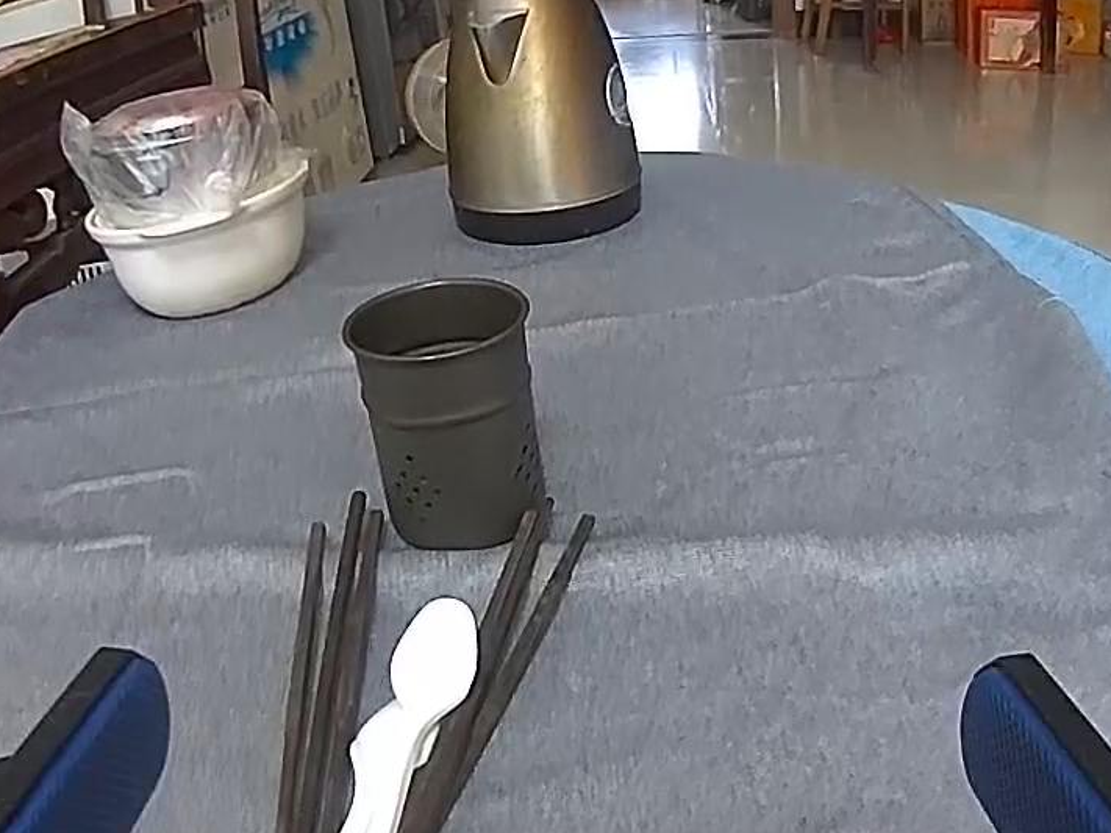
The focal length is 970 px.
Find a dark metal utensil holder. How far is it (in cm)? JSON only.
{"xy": [450, 411], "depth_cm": 36.9}
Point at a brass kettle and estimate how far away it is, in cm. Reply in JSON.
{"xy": [539, 111], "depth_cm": 65.5}
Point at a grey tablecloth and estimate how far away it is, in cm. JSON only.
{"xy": [778, 525], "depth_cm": 39.6}
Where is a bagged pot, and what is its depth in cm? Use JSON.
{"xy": [200, 213], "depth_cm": 60.8}
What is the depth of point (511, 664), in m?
0.341
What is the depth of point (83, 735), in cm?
8.9
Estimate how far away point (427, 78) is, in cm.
252.2
